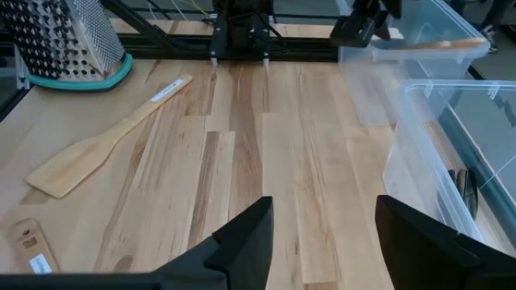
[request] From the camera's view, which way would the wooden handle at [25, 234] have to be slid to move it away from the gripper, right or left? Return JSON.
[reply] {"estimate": "left"}
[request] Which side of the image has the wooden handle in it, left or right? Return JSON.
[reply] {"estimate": "left"}
